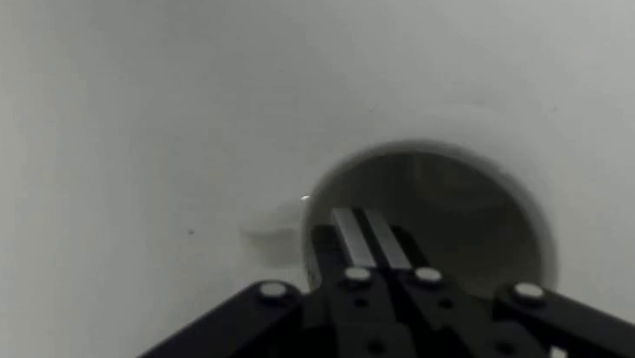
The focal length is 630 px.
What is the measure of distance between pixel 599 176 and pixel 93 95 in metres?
0.227

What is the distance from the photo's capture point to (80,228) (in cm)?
27.1

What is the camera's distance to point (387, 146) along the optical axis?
11.09 inches

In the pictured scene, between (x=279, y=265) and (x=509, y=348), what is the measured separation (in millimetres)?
195

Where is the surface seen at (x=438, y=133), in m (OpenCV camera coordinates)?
(0.052, -0.020, 0.283)

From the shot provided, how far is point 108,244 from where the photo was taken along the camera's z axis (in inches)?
10.85

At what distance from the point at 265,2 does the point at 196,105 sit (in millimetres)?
51

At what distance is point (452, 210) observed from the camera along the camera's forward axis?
0.296 meters

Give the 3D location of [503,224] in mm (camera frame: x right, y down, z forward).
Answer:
(85, 21, 302)

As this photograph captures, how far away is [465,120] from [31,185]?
190 millimetres

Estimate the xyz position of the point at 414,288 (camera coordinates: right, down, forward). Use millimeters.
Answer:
(18, 21, 124)

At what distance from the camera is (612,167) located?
0.987 feet

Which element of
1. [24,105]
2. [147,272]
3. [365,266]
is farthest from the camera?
[147,272]

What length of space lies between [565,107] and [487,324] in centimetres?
20.5

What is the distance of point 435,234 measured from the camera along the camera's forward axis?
298mm

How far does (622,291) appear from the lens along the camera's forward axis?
0.322 meters

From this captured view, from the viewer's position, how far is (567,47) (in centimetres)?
28.1

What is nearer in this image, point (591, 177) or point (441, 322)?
point (441, 322)

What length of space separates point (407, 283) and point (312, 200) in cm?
15.9

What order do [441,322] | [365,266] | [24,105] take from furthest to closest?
[24,105] → [365,266] → [441,322]

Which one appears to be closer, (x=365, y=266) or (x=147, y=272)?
(x=365, y=266)

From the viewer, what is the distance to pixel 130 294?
0.932 feet

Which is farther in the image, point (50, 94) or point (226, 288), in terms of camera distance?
point (226, 288)
